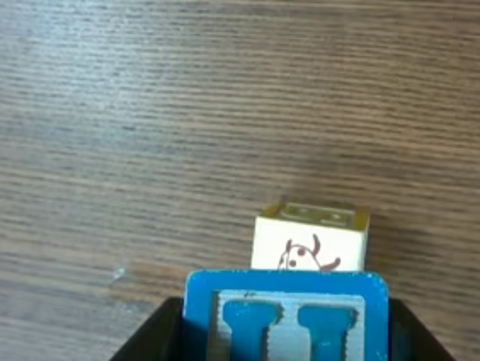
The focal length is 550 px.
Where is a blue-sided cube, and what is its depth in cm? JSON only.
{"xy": [283, 327], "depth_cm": 8.2}
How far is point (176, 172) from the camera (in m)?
0.185
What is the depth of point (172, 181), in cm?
18.5
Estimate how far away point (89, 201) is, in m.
0.191
